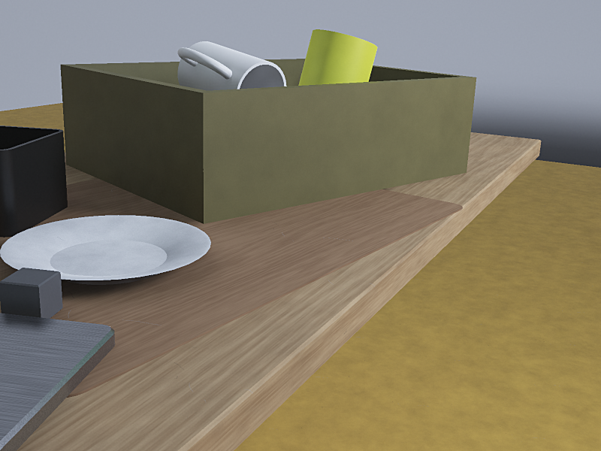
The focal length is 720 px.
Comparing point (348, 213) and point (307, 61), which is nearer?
point (348, 213)

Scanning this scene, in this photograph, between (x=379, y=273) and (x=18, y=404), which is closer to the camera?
(x=18, y=404)

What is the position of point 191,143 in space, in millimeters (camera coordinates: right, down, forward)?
(-99, -75, 661)

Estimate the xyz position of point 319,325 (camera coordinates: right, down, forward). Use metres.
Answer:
(0.012, 0.065, 0.468)

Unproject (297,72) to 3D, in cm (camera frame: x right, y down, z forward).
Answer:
(-0.4, -22.7, 107.2)

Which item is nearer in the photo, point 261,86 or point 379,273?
point 379,273

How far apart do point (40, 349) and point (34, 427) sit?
6.5 cm

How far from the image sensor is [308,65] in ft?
2.659

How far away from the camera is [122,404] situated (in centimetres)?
36.9

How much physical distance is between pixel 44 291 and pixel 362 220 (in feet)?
1.098

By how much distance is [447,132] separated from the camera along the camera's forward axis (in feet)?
2.875

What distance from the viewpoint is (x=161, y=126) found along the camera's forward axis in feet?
2.284

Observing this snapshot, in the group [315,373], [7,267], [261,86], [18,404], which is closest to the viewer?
[18,404]

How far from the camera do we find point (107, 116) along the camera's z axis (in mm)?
780

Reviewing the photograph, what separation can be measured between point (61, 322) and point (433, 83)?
55.1cm

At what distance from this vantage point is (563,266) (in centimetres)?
278.1

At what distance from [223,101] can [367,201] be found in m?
0.203

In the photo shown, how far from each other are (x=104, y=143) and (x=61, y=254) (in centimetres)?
26.0

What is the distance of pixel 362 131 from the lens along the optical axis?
77.8 cm

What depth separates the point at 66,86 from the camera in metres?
0.845

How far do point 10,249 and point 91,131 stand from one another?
0.304 m

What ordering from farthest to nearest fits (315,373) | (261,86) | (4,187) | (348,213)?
1. (315,373)
2. (261,86)
3. (348,213)
4. (4,187)

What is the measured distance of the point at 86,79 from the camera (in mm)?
803
